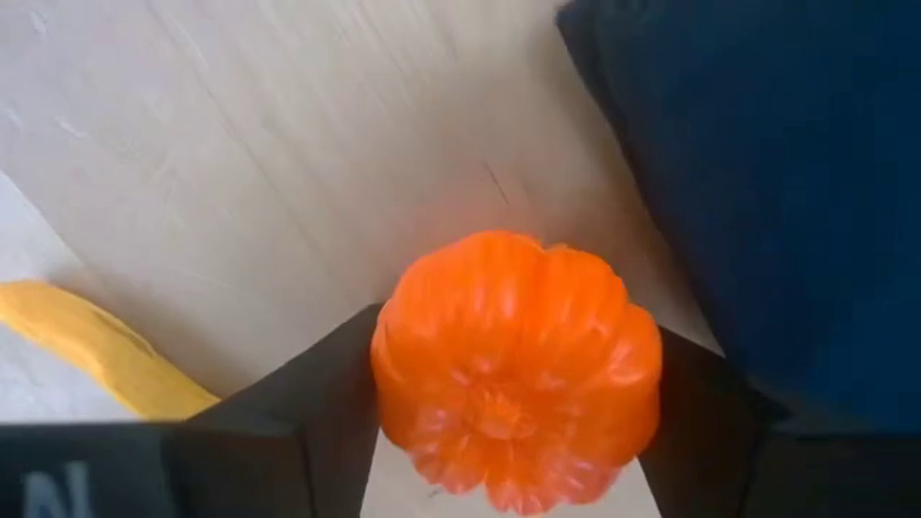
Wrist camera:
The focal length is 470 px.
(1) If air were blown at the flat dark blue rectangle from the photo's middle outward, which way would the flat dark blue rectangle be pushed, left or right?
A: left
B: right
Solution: B
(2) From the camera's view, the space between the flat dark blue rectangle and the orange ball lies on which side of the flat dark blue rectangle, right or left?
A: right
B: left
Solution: B
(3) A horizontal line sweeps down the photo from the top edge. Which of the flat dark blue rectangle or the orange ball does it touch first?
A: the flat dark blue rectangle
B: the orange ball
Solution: A
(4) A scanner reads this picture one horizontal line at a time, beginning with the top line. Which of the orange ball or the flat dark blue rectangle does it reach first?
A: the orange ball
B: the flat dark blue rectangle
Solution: B
